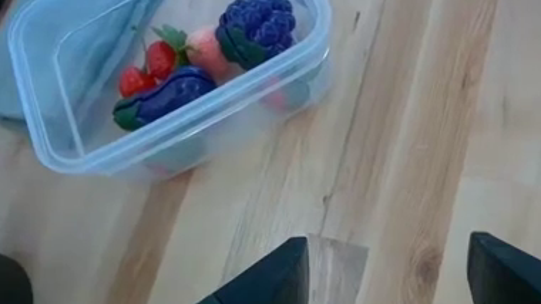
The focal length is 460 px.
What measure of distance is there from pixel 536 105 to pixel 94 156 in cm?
25.8

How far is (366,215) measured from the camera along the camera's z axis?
0.924 ft

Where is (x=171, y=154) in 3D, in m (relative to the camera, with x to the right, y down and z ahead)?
(-0.057, 0.002, 0.282)

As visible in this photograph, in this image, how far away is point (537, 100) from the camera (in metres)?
0.27

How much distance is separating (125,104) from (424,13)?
0.702 feet

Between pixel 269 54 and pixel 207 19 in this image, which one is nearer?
pixel 269 54

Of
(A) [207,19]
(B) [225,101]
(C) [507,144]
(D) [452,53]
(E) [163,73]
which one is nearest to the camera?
(B) [225,101]

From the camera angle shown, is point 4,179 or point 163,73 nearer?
point 163,73

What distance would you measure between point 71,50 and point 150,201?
0.364 feet

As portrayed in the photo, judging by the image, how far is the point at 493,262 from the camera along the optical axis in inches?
3.24

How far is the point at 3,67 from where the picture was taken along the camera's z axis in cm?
39.0

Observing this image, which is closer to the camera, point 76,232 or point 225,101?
point 225,101

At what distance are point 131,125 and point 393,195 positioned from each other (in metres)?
0.18

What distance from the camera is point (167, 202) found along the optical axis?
1.075 ft

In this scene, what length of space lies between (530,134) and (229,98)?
18.3 centimetres

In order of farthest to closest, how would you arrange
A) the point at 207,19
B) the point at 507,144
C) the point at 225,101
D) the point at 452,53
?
the point at 207,19, the point at 452,53, the point at 507,144, the point at 225,101

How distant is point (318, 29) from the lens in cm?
23.5

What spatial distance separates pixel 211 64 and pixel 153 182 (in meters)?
0.09

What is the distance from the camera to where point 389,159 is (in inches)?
11.38

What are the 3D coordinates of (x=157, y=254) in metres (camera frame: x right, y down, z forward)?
(-0.074, 0.069, 0.317)

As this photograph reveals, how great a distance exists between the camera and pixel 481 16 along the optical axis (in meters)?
0.30

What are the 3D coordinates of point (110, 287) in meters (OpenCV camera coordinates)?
(-0.105, 0.091, 0.320)

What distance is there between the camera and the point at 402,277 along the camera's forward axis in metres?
0.26
